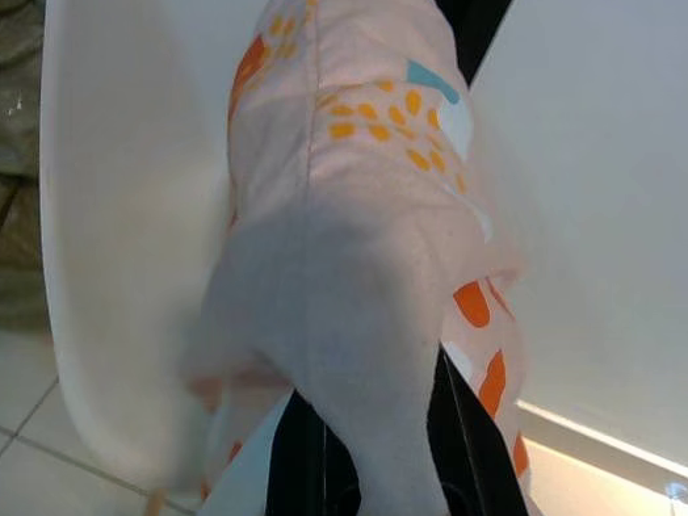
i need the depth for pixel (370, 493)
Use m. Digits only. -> 0.066
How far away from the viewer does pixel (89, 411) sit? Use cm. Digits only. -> 44.6
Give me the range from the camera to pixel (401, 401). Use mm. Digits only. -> 69
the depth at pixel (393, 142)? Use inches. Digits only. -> 5.5
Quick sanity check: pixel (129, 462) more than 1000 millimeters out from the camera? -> no
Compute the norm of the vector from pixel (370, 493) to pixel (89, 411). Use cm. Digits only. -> 45.0
